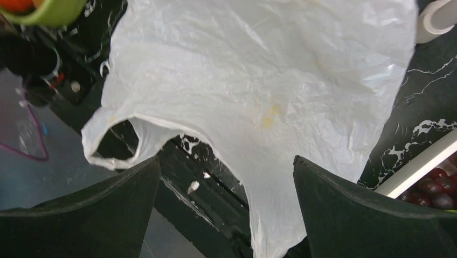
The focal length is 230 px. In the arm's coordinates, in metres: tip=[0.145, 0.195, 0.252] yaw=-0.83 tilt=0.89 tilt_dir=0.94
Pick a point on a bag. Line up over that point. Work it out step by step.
Bag: at (264, 76)
Where the gripper would land: (254, 145)
Error right in the picture ≈ 0.012 m
Error up in the picture ≈ 0.089 m
Picture right, in the arm's axes = (cos(yaw), sin(yaw)) = (cos(-0.83), sin(-0.83)) = (0.675, -0.738)
Picture up, in the arm's axes = (-sin(yaw), cos(yaw)) = (0.738, 0.675)
Move = error right × picture right + error up × picture up = 0.012 × (0.675, -0.738) + 0.089 × (0.738, 0.675) = (0.074, 0.051) m
Target = tip + move = (0.145, 0.195) + (0.074, 0.051) = (0.219, 0.246) m
Distance to move = √(0.074² + 0.051²) = 0.090 m
Lined up before moving (within 0.02 m)? 0.090 ≥ 0.02, so no
